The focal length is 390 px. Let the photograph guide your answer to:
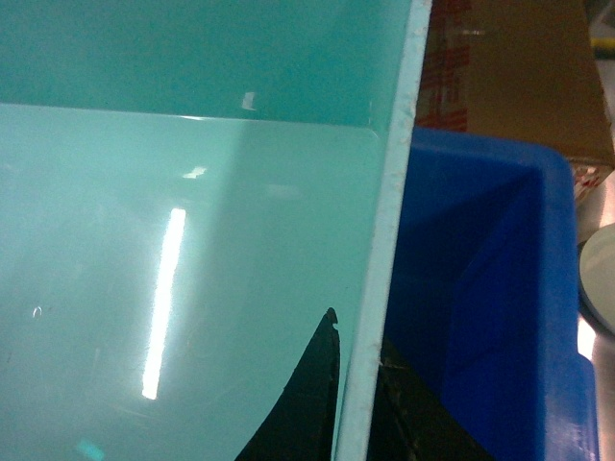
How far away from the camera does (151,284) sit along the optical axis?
0.569ft

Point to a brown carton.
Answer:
(509, 67)

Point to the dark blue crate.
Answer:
(480, 289)

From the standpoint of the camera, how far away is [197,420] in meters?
0.155

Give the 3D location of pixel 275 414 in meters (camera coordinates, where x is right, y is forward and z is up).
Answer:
(-0.007, 0.068, -0.031)

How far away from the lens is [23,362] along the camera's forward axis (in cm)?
17.1

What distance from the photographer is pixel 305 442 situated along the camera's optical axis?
0.204ft

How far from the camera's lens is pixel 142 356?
0.544 feet

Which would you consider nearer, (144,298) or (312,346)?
(312,346)

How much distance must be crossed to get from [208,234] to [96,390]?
8.2 cm

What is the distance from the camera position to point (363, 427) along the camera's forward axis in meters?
0.068

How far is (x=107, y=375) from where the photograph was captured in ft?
0.546

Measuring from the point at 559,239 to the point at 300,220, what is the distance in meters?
0.135

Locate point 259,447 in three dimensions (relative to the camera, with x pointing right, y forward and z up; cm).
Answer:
(-0.9, 6.2, -3.4)

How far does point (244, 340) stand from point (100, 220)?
0.094m

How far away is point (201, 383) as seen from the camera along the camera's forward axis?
0.521 feet

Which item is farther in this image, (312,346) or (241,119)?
(241,119)

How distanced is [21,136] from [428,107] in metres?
0.479
